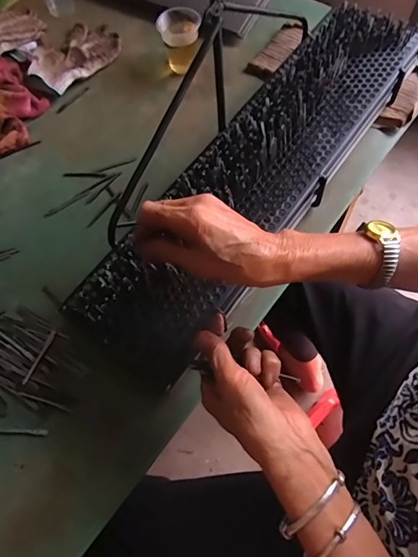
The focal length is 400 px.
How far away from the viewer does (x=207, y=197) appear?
1.103 feet

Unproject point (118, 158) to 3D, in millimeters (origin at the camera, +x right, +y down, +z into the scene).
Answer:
(-135, -180, 605)

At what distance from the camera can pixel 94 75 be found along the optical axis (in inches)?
27.08

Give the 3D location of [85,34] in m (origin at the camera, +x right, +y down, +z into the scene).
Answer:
(-0.221, -0.438, 0.727)

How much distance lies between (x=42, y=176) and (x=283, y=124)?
0.353 m

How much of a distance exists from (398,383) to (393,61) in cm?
44.0

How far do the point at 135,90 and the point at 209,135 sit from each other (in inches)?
5.95

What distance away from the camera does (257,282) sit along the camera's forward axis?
13.37 inches

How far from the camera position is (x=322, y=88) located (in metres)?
0.532

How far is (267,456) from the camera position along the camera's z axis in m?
0.292

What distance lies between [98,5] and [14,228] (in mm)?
497

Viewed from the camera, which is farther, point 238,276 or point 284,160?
point 284,160

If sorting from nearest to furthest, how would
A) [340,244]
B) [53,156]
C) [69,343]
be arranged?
[340,244], [69,343], [53,156]

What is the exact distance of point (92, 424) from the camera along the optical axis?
439 millimetres

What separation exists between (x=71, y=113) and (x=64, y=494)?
21.46 inches

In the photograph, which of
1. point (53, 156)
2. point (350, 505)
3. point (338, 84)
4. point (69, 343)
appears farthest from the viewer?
point (53, 156)

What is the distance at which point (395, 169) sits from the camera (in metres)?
1.303

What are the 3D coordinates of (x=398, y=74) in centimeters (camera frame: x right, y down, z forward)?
(26.1, -28.0, 55.7)

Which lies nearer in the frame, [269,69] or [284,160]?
[284,160]

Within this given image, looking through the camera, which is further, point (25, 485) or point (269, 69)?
point (269, 69)

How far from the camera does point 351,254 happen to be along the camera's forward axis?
348mm

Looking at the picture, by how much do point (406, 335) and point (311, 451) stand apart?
0.280m

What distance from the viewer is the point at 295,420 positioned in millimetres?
311
